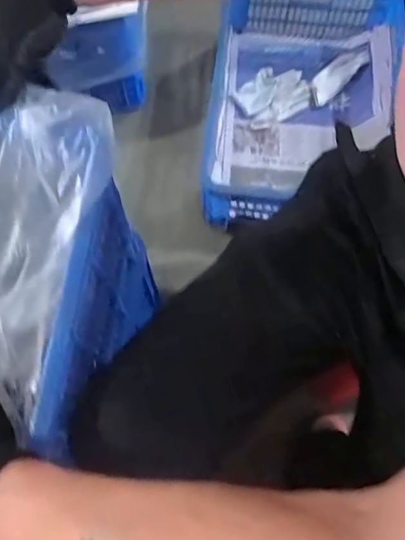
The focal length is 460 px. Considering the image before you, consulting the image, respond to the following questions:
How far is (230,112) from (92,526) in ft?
3.06

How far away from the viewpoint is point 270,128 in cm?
102.8

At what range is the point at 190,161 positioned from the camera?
3.441 ft

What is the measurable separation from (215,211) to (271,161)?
20.7 cm

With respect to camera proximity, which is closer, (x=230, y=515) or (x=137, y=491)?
(x=230, y=515)

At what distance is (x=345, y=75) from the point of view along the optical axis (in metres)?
1.06

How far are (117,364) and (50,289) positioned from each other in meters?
0.09

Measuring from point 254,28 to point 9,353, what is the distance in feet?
3.38

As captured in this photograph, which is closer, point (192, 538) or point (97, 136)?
point (192, 538)

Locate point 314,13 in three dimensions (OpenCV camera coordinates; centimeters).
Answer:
(27.1, -61.8, 107.8)

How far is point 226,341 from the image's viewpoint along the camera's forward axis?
43.6 centimetres

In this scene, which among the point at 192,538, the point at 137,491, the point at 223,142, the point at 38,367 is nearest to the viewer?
the point at 192,538

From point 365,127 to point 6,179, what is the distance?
83.5 cm

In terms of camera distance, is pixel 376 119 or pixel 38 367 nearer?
pixel 38 367

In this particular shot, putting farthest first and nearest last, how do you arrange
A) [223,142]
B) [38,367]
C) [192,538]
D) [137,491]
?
[223,142] → [38,367] → [137,491] → [192,538]

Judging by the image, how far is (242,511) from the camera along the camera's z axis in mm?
237

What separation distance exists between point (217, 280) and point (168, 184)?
60.3 cm

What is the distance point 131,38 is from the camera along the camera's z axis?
0.89 metres

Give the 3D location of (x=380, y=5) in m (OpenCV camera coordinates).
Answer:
(0.415, -0.618, 1.043)

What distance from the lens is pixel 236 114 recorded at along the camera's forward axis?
3.376ft

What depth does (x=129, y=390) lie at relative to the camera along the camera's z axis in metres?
0.41

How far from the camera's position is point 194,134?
1.08 m

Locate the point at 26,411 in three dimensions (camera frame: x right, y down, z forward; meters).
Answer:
(-0.149, 0.119, 0.391)
